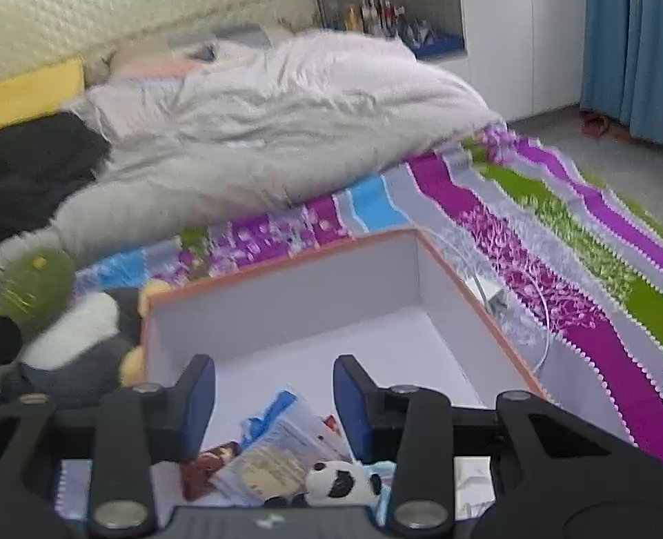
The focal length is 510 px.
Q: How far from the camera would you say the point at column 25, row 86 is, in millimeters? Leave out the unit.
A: 1540
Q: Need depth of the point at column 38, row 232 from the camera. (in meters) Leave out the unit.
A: 0.714
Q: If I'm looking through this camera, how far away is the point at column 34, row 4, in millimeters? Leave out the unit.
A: 1497
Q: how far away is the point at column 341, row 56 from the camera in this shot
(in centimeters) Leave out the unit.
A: 126.9
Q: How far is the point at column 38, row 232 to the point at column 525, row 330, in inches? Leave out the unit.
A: 28.0
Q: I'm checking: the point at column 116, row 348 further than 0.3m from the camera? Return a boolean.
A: true
